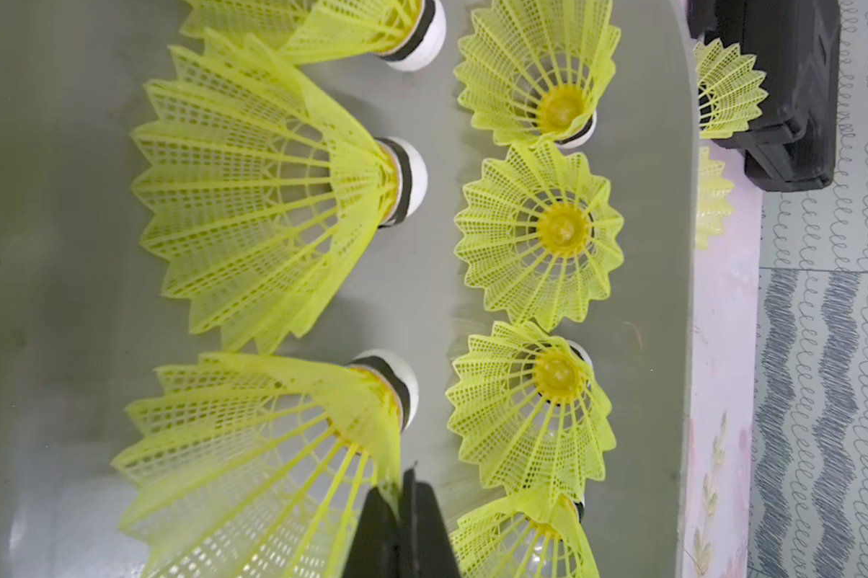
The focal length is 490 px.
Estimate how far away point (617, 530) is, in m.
0.23
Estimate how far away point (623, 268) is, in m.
0.23
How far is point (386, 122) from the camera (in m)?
0.17
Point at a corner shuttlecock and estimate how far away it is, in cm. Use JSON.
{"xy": [540, 223], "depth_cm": 21.9}
